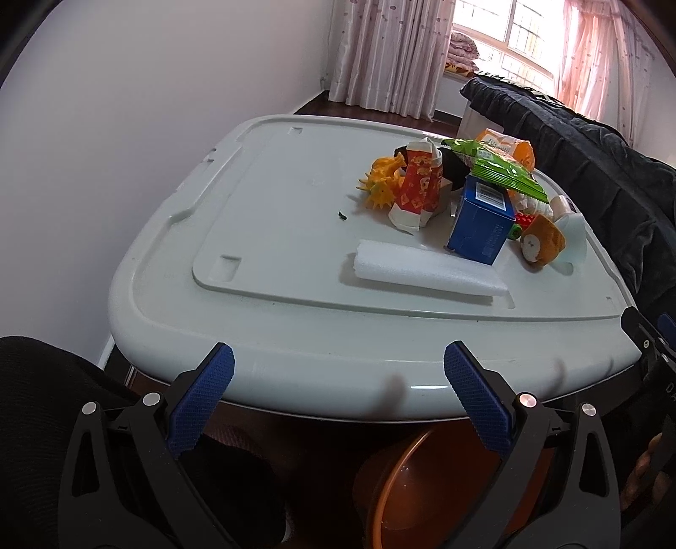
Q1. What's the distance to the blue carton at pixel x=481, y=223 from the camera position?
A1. 18.7 centimeters

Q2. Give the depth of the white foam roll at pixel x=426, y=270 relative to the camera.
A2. 17.7 centimeters

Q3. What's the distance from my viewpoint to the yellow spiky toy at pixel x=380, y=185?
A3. 22.8 centimeters

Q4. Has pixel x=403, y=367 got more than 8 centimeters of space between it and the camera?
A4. yes

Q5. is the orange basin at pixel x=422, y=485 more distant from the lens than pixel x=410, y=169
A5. yes

